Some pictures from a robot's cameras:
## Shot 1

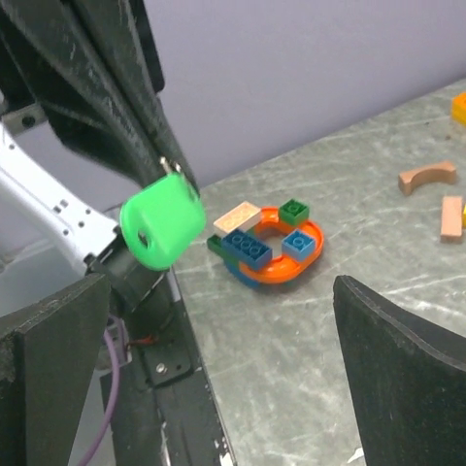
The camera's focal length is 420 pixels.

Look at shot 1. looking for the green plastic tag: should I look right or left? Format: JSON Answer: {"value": "left"}
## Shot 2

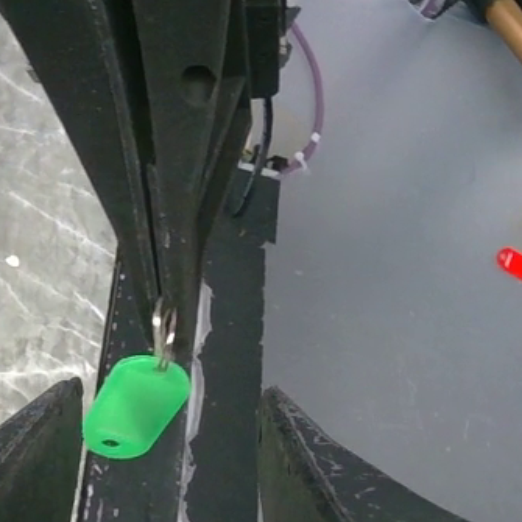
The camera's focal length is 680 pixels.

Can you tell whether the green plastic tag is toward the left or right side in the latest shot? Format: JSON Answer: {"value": "left"}
